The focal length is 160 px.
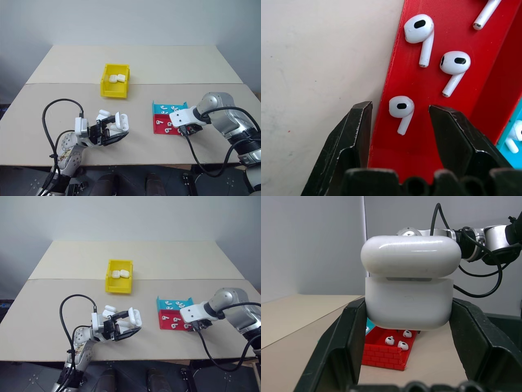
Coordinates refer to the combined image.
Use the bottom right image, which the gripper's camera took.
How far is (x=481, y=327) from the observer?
6.3cm

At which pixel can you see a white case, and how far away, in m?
(410, 283), 0.087 m

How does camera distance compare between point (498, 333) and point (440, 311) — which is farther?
point (440, 311)

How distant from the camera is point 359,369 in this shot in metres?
0.073

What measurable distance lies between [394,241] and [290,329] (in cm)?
43.5

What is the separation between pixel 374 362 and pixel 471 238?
0.968 feet

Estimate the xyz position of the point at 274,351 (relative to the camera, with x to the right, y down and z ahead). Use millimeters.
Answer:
(-223, 111, 303)

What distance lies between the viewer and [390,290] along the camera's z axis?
88 millimetres

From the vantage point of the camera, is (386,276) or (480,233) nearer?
(386,276)

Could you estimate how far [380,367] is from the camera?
23.6 cm

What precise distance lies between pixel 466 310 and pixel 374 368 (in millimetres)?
198

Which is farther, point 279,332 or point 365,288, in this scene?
point 279,332

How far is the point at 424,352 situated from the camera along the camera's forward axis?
26.7 centimetres

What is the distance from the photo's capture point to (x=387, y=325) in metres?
0.091

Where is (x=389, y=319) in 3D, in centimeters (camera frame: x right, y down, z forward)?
(-0.1, 1.4, 8.9)

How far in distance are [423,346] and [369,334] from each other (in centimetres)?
10.1

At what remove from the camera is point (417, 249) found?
0.074 meters

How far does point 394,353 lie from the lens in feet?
0.737
